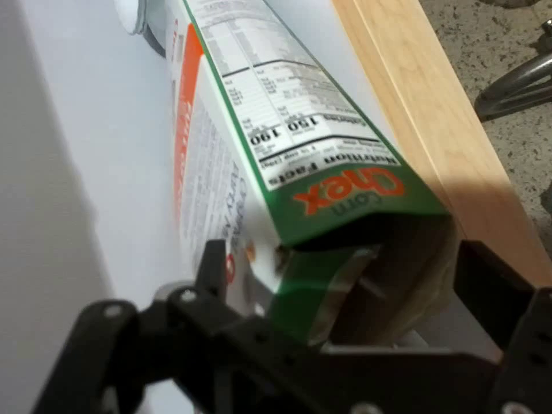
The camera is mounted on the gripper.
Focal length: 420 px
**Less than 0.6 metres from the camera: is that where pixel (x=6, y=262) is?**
Yep.

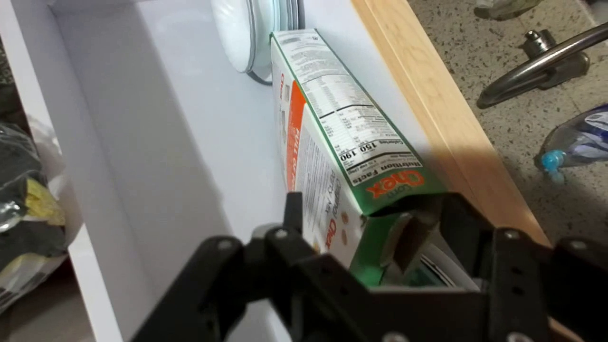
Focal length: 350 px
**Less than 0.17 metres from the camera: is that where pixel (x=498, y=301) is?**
Yep.

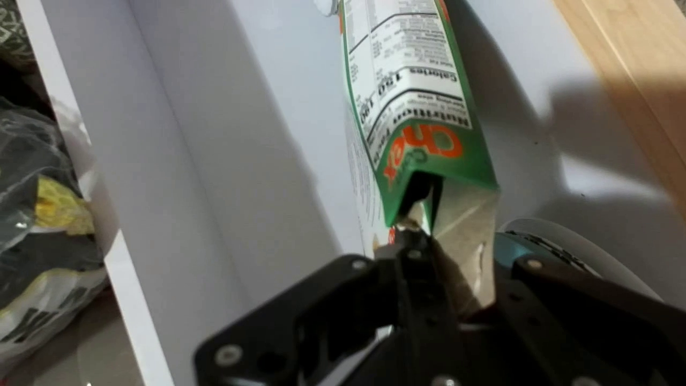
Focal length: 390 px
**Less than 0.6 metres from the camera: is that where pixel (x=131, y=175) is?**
Yep.

